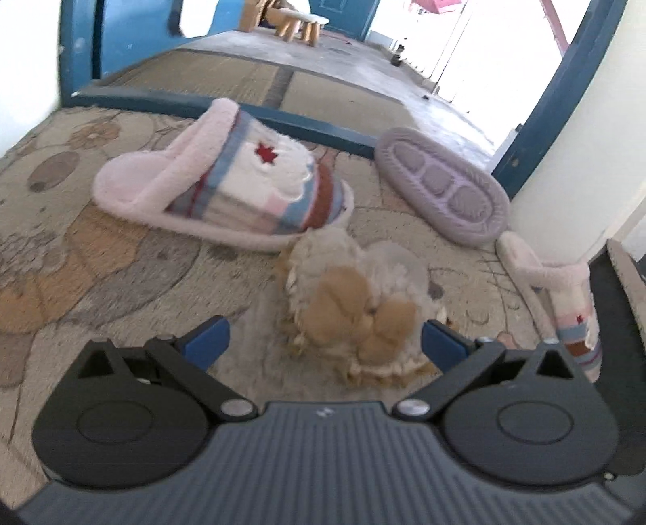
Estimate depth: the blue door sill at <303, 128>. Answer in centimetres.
That's 44 centimetres.
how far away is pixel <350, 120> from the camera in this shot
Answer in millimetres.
Looks like 684 millimetres.
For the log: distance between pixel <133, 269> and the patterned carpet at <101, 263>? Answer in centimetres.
It's about 3 centimetres.
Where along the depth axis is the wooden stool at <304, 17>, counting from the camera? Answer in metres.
Around 1.22 metres.
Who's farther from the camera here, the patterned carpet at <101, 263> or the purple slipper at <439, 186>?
The more distant is the purple slipper.
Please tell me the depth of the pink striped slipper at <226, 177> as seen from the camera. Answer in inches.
9 inches.
